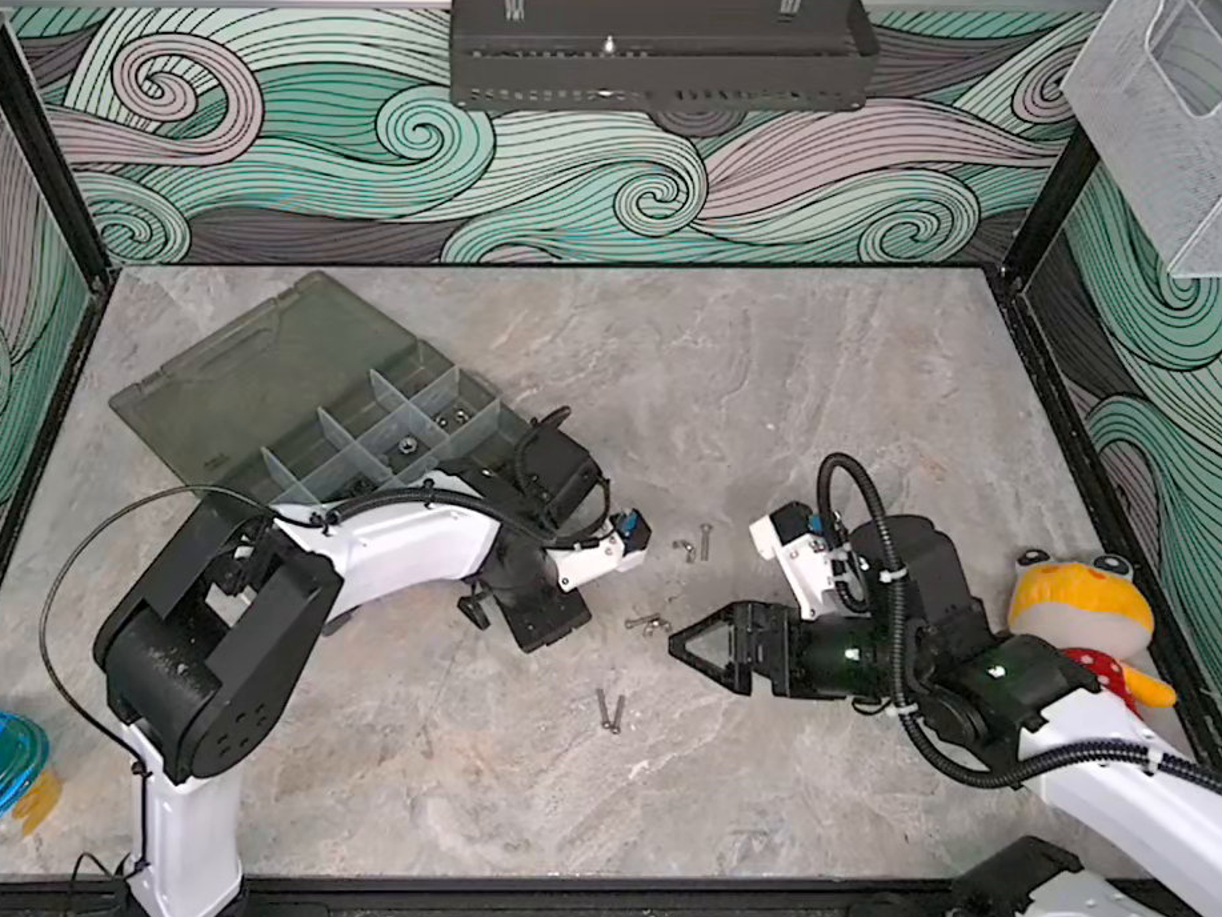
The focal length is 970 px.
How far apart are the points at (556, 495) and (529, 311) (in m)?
0.45
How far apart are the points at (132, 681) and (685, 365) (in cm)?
76.3
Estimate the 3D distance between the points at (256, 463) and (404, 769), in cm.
34.3
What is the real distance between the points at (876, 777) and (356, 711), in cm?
46.2
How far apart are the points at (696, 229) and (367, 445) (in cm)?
52.1
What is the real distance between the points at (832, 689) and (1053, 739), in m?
0.18
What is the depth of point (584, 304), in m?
1.21
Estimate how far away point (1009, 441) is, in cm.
107.2
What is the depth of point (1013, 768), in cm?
57.9
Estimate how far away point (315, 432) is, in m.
1.05
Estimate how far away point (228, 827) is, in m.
0.61
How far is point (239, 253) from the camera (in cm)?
126.8
